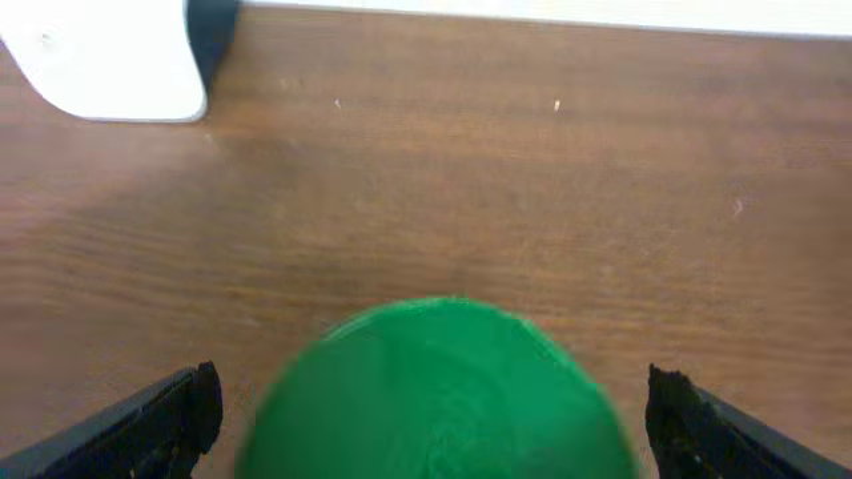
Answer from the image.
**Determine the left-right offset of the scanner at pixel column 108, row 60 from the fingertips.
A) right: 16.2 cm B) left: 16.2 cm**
B

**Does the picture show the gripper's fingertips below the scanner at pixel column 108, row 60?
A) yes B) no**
A

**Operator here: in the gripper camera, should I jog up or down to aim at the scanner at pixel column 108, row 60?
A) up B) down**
A

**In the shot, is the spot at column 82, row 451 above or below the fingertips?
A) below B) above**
A

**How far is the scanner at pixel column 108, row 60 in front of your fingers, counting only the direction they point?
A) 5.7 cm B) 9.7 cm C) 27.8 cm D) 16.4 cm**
D

